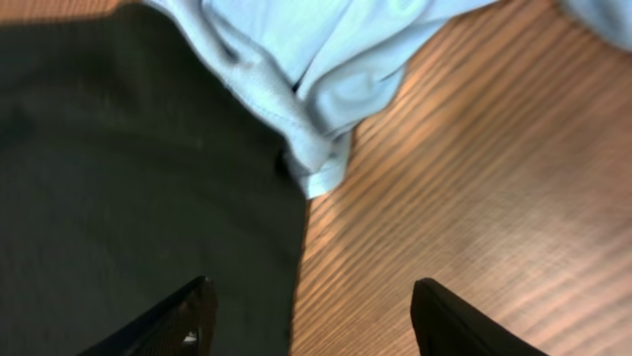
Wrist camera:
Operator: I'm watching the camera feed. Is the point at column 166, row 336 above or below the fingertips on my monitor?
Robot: The point at column 166, row 336 appears below the fingertips in the image.
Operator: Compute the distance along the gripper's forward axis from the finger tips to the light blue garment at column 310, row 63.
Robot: Along the gripper's pointing direction, the light blue garment at column 310, row 63 lies ahead of the fingertips by 3.3 in.
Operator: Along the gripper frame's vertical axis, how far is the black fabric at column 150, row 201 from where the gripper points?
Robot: The TCP, moving up or down in gripper coordinates to center on the black fabric at column 150, row 201, needs to go 1.4 in down.
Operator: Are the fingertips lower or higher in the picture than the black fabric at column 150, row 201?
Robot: In the picture, the fingertips appear lower than the black fabric at column 150, row 201.
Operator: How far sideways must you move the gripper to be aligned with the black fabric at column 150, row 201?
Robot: Measured left/right from the fingertips, the black fabric at column 150, row 201 sits 4.5 in left.
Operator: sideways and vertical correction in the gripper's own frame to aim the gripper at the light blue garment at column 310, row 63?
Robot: The alignment correction needed for the light blue garment at column 310, row 63 in the tool frame is 0.1 in left and 2.2 in up.
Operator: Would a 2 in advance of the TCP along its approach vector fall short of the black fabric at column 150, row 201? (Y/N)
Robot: Y.
